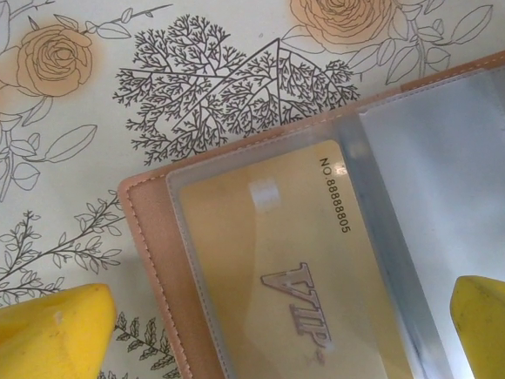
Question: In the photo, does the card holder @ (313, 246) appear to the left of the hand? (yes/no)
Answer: no

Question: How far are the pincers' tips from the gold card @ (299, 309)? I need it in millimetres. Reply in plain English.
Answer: Straight-line range from the fingertips to the gold card @ (299, 309): 20 millimetres.

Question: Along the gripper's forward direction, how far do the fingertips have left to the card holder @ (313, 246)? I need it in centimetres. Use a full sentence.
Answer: The card holder @ (313, 246) lies ahead of the gripper tips, along the gripper axis, by 2.0 centimetres.

